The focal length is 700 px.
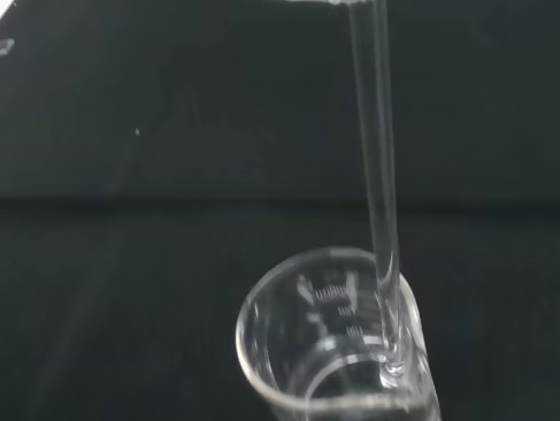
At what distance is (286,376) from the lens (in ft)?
0.99

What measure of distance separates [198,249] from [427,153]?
0.15m

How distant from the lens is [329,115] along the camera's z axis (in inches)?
18.69

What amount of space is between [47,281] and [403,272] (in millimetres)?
223

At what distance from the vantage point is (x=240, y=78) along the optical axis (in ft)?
1.73

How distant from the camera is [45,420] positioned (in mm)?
376

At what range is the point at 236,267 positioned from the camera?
410 mm

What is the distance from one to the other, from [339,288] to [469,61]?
244mm

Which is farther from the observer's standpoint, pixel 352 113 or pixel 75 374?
pixel 352 113

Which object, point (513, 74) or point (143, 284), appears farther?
point (513, 74)

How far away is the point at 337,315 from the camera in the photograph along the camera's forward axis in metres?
0.31

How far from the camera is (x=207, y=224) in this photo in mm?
438

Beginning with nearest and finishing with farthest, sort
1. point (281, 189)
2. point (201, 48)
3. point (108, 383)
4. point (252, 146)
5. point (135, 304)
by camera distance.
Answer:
point (108, 383) → point (135, 304) → point (281, 189) → point (252, 146) → point (201, 48)

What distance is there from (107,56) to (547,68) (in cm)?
34.7

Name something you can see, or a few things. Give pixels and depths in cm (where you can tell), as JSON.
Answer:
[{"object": "rod", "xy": [377, 203], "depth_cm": 41.3}, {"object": "beaker", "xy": [343, 374]}]

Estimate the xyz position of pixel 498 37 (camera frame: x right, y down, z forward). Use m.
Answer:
(0.146, -0.116, 0.481)

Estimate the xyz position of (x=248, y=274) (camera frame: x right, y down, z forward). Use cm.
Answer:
(-1.8, 3.7, 40.5)

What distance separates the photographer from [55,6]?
2.218 ft
